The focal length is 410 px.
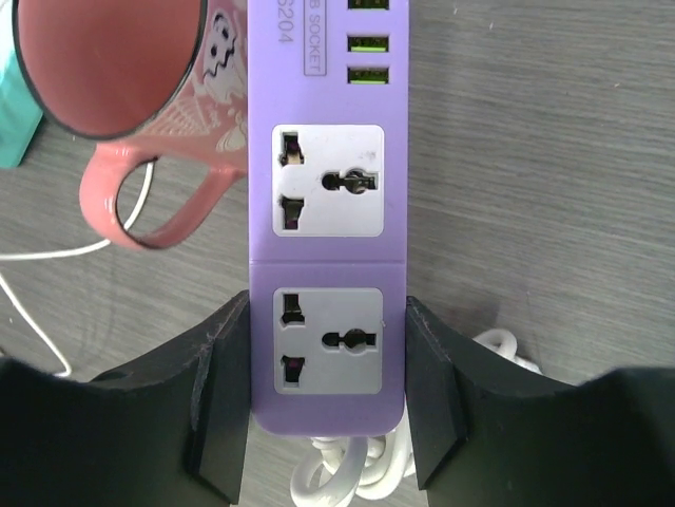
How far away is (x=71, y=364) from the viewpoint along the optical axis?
31.7 cm

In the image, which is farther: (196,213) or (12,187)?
(12,187)

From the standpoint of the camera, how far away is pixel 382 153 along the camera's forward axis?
122mm

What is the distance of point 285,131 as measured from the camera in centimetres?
12.2

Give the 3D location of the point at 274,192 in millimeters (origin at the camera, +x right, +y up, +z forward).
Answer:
(-19, 18, 123)

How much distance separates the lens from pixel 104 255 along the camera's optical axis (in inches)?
11.75

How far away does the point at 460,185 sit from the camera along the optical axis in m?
0.22

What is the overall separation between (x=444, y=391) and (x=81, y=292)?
31.0 centimetres

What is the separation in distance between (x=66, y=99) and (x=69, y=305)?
21.1 centimetres

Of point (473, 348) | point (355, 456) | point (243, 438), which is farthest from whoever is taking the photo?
point (355, 456)

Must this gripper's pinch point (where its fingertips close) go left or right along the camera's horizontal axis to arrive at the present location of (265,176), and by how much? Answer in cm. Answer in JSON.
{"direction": "left", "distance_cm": 1.9}

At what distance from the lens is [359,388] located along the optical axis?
0.13m

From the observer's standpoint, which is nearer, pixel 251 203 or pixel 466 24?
pixel 251 203

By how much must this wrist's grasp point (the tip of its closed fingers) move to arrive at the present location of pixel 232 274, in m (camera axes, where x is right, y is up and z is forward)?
(-0.066, 0.004, 0.119)

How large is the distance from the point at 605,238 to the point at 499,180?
59mm

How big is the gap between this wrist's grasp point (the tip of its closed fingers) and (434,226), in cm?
10.2

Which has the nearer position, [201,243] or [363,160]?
[363,160]

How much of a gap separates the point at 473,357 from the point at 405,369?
0.158ft

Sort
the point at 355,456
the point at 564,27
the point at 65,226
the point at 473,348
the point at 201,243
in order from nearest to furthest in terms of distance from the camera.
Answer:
the point at 473,348 → the point at 355,456 → the point at 564,27 → the point at 201,243 → the point at 65,226

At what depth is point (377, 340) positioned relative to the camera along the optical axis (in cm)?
12.6

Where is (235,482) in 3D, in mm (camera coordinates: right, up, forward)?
(-28, -63, 112)

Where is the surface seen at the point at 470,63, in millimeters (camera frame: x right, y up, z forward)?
(69, 99, 216)

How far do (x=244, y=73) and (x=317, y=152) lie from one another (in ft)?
0.20

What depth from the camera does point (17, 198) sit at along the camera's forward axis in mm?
320

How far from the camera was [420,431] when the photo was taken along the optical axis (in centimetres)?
11.3

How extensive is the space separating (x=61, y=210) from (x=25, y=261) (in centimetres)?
5.7

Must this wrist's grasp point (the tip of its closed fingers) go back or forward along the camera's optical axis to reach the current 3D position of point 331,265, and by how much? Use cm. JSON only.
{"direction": "back", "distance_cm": 2.6}
